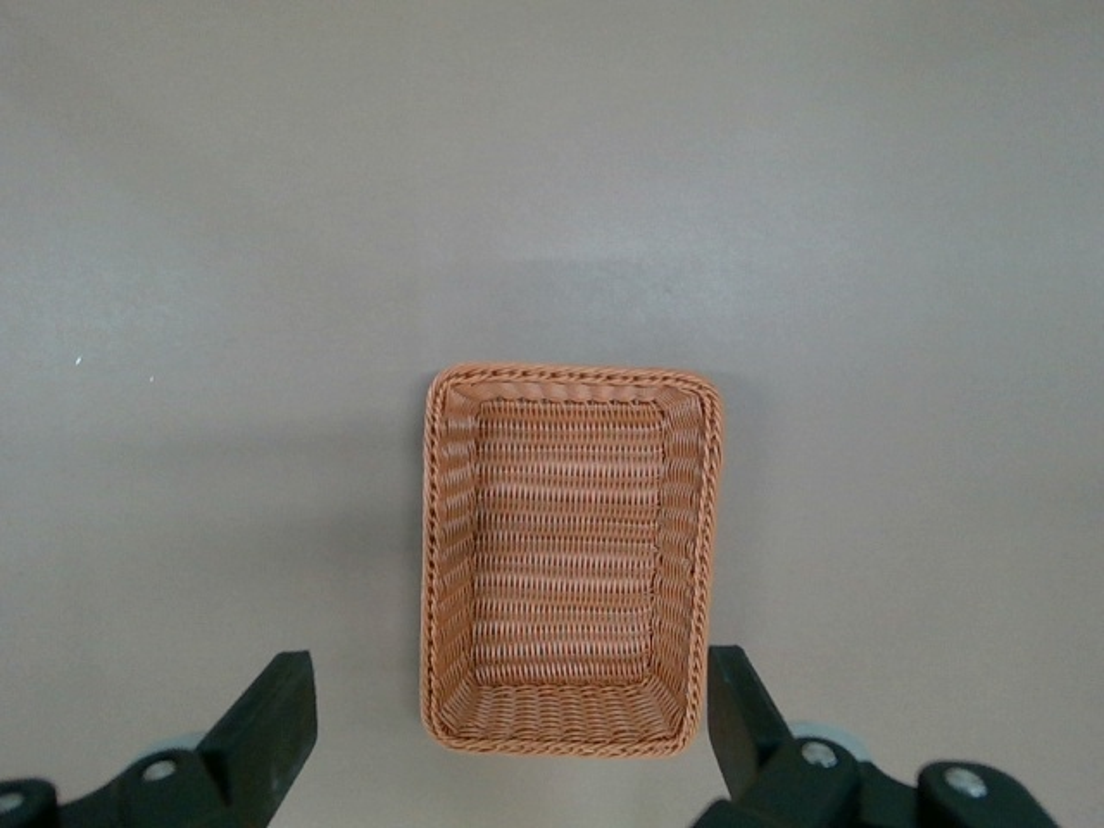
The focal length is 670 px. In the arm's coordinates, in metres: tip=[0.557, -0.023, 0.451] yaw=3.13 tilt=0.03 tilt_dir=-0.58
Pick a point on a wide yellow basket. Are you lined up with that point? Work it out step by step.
Wide yellow basket: pixel (573, 478)
Where the gripper would land: (552, 433)
Gap right in the picture ≈ 0.018 m
Gap up in the picture ≈ -0.042 m
Picture right, in the arm's axes = (cos(yaw), sin(yaw)) = (cos(3.13), sin(3.13)) = (-1.000, 0.012)
Picture up, in the arm's axes = (-sin(yaw), cos(yaw)) = (-0.012, -1.000)
Move = gap right * picture right + gap up * picture up = 0.018 * (-1.000, 0.012) + (-0.042) * (-0.012, -1.000) = (-0.017, 0.042) m
New position = tip + move = (0.557, -0.023) + (-0.017, 0.042) = (0.540, 0.019) m
Distance to move = sqrt((-0.017)^2 + 0.042^2) = 0.045 m
Lined up (within 0.02 m)? 0.045 >= 0.02, so no
